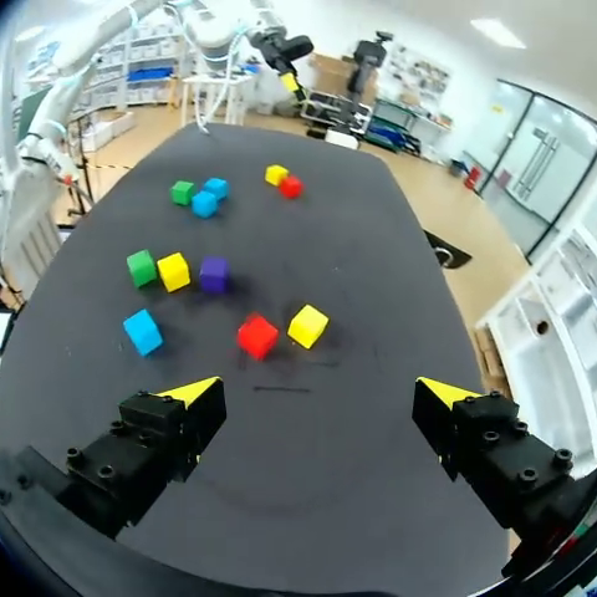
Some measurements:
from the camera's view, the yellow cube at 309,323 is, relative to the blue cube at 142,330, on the right.
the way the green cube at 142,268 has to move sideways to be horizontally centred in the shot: right.
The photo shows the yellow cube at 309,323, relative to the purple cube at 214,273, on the right.
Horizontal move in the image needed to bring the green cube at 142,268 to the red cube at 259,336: right.
